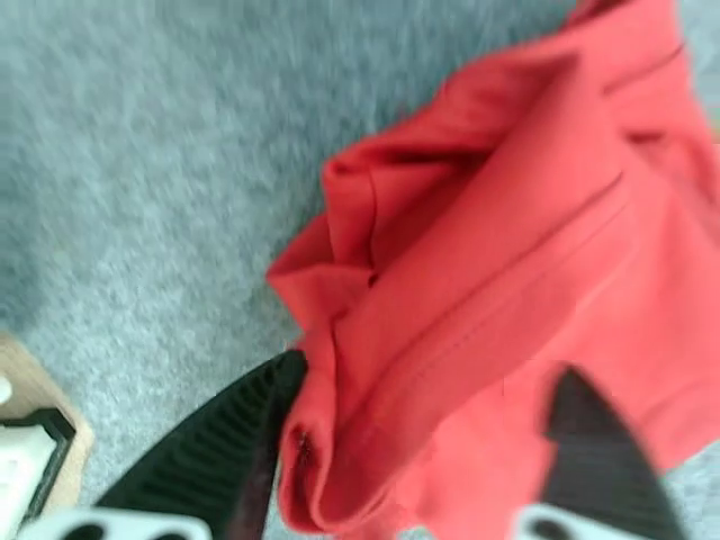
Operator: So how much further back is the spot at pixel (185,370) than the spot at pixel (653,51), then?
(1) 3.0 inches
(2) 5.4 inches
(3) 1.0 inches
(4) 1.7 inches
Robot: (4)
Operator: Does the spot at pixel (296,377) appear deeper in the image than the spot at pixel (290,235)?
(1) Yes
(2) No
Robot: (2)
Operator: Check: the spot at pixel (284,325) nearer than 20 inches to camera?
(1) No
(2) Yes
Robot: (2)
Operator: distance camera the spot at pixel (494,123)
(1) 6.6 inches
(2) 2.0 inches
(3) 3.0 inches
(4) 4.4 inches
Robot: (1)
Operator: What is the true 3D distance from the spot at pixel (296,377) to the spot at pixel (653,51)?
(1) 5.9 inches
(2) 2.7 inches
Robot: (1)
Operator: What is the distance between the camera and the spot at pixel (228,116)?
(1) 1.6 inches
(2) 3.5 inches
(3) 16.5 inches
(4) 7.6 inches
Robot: (4)
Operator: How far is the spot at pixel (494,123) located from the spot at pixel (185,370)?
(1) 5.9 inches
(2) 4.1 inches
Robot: (1)
